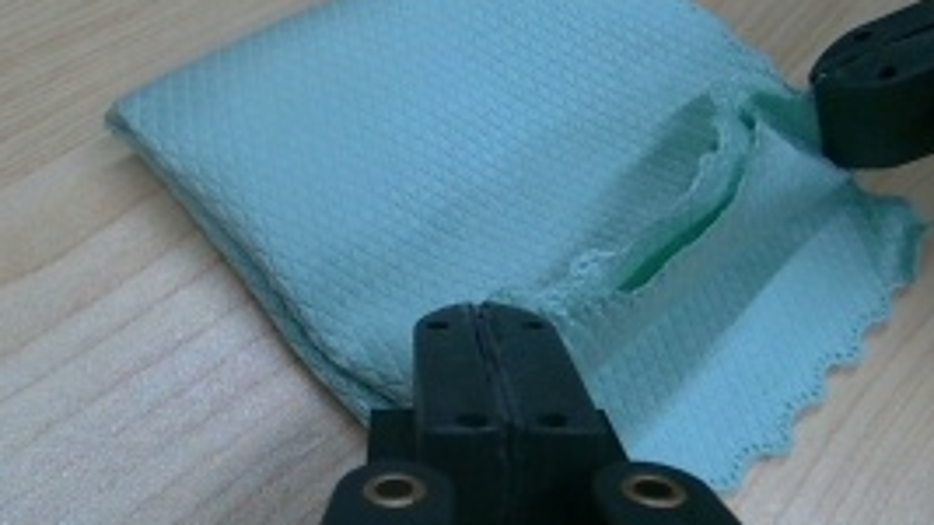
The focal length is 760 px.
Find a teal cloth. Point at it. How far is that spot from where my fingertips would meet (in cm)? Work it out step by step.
Where the fingertips would meet: pixel (467, 376), depth ≈ 11.4 cm
Teal cloth: pixel (508, 134), depth ≈ 15.2 cm
Forward = object depth - fingertip depth = 15.2 - 11.4 = 3.8 cm
Right of the fingertips ≈ 1.2 cm
Down from the fingertips ≈ -4.6 cm
Distance = √(forward² + right² + down²) = √(3.8² + 1.2² + (-4.6)²) = 6.1 cm
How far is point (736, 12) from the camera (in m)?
0.200
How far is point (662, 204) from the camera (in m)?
0.142
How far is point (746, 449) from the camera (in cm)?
12.5
